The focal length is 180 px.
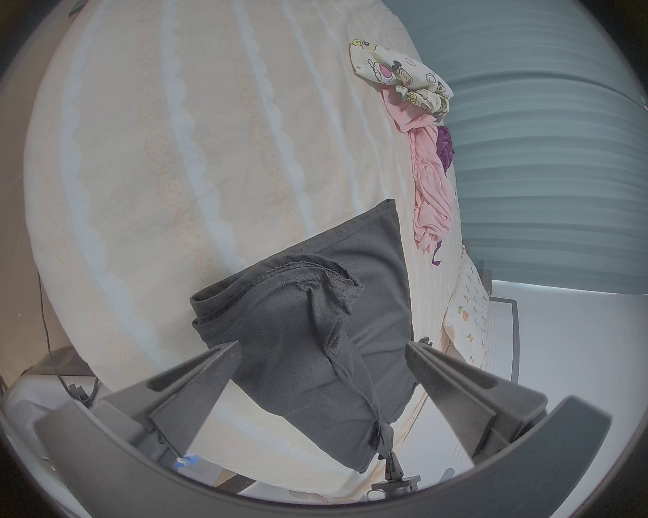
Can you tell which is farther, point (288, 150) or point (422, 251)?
point (422, 251)

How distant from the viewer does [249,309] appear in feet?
0.390

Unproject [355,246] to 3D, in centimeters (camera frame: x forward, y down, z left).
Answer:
(19.9, -1.5, -3.5)

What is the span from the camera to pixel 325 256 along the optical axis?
0.174 metres

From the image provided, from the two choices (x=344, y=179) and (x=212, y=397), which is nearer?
(x=212, y=397)

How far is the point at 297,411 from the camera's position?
152mm

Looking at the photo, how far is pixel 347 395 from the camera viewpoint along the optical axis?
0.208 metres

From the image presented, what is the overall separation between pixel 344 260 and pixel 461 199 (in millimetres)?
1555

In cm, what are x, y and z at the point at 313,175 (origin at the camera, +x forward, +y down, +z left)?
(16.2, -7.9, 1.0)

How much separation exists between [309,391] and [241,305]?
0.421 feet

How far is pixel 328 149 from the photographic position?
0.172 m

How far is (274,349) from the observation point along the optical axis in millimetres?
136

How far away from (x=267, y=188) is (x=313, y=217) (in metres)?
0.051

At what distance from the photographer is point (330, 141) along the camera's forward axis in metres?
0.172

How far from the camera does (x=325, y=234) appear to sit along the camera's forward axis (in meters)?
0.175

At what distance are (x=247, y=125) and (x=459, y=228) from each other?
1242 mm

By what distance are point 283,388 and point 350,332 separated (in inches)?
3.97

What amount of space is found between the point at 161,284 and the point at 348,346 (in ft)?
0.628

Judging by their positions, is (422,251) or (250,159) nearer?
(250,159)

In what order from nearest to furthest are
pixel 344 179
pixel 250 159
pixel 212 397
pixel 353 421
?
pixel 212 397
pixel 250 159
pixel 344 179
pixel 353 421

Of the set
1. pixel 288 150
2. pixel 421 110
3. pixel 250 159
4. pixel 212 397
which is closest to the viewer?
pixel 212 397

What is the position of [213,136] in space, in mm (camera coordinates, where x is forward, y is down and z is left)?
(98, -86, 77)

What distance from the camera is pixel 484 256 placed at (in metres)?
1.262
